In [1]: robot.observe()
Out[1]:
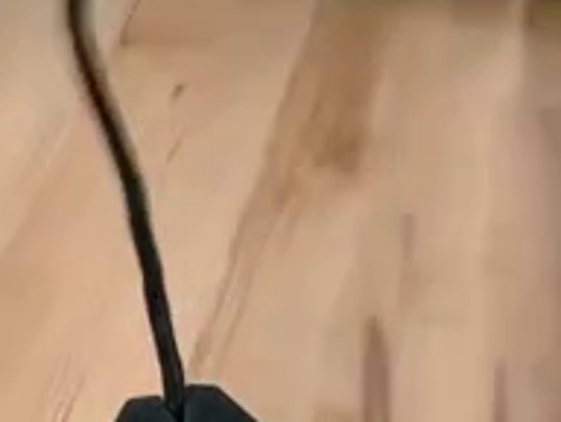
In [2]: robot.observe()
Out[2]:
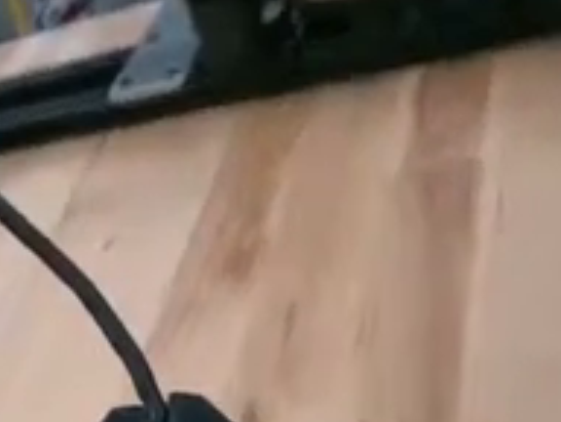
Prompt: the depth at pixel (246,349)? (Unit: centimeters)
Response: ~38.9 centimetres

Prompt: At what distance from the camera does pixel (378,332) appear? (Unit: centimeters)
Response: ~37.6 centimetres

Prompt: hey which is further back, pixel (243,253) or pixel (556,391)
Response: pixel (243,253)

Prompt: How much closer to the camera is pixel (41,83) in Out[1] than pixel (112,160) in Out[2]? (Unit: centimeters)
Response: 10.2 centimetres

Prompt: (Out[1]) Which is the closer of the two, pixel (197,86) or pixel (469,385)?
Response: pixel (469,385)

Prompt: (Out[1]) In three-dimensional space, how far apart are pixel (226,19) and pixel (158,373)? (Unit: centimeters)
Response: ~22.5 centimetres

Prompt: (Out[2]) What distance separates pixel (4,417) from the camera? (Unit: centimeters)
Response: ~40.0 centimetres

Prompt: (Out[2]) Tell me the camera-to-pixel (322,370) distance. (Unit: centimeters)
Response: ~36.7 centimetres

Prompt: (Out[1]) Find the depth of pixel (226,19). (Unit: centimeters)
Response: ~49.4 centimetres

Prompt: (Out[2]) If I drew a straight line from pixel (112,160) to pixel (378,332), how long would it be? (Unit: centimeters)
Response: ~23.7 centimetres

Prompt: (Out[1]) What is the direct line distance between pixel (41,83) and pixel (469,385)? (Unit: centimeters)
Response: ~24.4 centimetres

